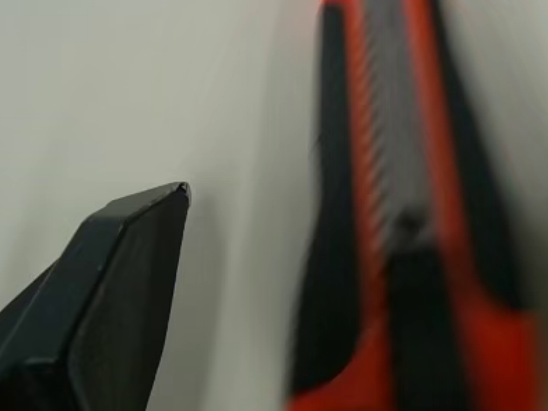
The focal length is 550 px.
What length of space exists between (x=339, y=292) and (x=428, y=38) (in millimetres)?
55

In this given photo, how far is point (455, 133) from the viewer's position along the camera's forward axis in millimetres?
93

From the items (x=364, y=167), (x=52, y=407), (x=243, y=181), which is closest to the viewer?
(x=52, y=407)

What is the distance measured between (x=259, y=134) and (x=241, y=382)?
0.171 ft

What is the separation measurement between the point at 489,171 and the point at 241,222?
4.9 centimetres

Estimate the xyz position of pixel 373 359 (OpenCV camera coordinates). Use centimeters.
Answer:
(1.3, 2.1, 7.4)

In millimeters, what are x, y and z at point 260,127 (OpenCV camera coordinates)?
(-3, -17, 123)

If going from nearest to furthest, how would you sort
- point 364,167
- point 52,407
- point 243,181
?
point 52,407, point 364,167, point 243,181

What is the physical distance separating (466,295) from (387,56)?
0.163ft

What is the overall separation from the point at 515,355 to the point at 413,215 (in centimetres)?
2.5

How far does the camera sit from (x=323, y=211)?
8.9 cm

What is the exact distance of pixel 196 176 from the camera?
11.9 centimetres

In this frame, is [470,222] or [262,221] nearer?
[470,222]

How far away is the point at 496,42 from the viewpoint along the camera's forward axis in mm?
123

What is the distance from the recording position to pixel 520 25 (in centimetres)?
12.3

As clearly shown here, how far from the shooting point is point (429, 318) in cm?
7.5

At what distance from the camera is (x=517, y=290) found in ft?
0.25

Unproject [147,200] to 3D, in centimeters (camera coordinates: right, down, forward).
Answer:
(-2.0, -0.1, 8.9)

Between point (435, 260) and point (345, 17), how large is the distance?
56mm

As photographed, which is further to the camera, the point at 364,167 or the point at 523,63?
the point at 523,63

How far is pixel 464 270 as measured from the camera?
0.08m

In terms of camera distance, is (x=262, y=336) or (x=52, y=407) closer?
(x=52, y=407)

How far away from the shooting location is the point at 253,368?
0.10m
